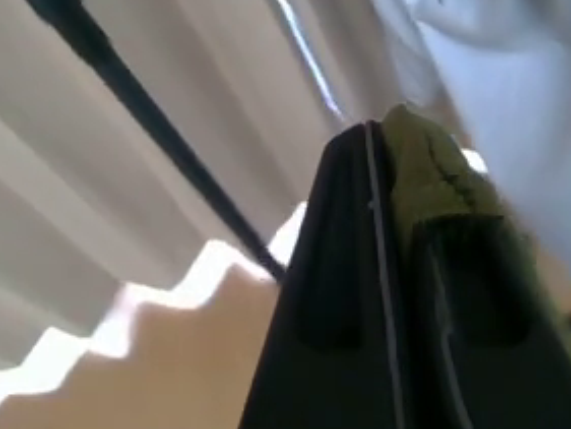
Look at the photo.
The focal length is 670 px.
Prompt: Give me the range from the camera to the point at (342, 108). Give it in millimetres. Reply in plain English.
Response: The estimated depth of the point at (342, 108) from the camera is 1035 mm.

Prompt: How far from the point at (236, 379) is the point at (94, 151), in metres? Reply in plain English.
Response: The point at (94, 151) and the point at (236, 379) are 0.560 m apart.

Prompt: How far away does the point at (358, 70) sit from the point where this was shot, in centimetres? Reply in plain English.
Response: In this image, the depth of the point at (358, 70) is roughly 96.8 cm.

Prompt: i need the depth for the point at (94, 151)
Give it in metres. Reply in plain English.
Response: The point at (94, 151) has a depth from the camera of 0.937 m.

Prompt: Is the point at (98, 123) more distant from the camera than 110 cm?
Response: no

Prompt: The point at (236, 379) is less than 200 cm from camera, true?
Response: yes

